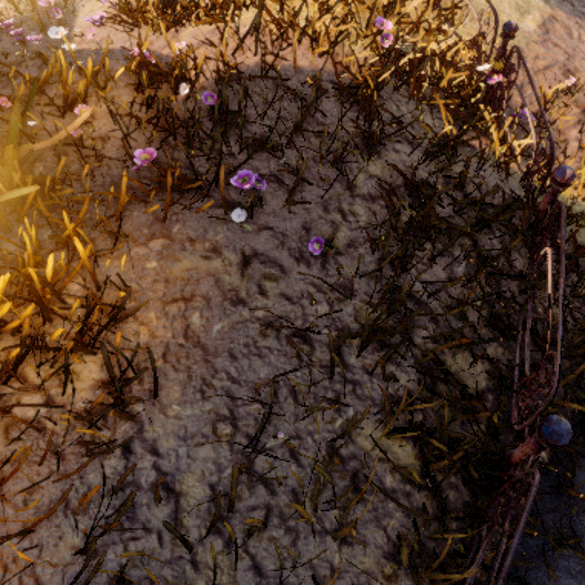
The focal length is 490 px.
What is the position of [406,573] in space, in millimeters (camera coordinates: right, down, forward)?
(680, 1643, 2895)

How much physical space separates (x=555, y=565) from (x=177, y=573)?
2597mm

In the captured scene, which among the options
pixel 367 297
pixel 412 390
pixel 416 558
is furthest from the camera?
pixel 367 297

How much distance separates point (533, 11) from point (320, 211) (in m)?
5.13

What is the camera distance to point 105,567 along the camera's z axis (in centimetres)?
271

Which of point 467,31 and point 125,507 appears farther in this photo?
point 467,31

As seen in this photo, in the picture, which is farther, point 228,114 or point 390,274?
point 228,114

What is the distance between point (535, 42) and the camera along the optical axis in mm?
6161

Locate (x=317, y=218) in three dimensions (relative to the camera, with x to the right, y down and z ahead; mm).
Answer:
(224, -623, 4094)

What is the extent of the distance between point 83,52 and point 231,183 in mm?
3257

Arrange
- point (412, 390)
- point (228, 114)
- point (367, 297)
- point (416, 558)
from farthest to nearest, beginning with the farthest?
point (228, 114), point (367, 297), point (412, 390), point (416, 558)

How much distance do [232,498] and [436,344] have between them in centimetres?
176

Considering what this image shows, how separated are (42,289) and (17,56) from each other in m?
4.32

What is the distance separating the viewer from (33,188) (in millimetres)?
3988

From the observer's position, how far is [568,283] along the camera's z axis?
3.87 metres

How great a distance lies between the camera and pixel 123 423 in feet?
10.6

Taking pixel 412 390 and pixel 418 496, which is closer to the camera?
pixel 418 496

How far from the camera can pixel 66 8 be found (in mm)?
6973

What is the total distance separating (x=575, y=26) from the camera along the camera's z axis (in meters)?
6.52

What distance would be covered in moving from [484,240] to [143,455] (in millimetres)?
2989

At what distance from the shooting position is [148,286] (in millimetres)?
3907

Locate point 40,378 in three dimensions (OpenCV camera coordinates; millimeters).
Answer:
(-1501, 513, 3169)

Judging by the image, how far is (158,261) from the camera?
4.02 m
